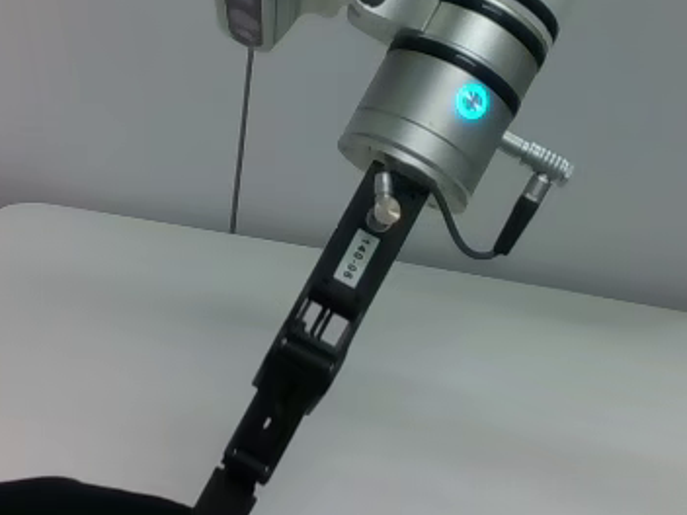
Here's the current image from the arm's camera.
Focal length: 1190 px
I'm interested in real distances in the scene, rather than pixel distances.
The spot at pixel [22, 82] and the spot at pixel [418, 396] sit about 381 mm from each other.
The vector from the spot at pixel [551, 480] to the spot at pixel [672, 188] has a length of 294 mm.
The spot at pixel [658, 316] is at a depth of 757 mm.
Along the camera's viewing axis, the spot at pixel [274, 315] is 679 mm out.
